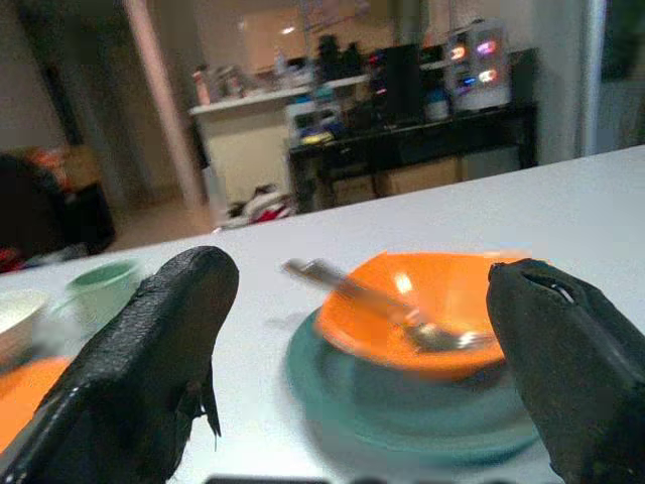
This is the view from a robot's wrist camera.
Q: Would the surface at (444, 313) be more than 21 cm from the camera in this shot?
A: yep
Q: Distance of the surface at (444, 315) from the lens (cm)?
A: About 35.9 cm from the camera.
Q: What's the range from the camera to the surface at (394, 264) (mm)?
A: About 383 mm from the camera.
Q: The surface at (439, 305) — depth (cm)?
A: The camera is 36.5 cm from the surface at (439, 305).
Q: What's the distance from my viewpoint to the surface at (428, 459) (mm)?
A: 239 mm, roughly.
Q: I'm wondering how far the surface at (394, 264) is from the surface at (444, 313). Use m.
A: Roughly 0.062 m in a straight line.
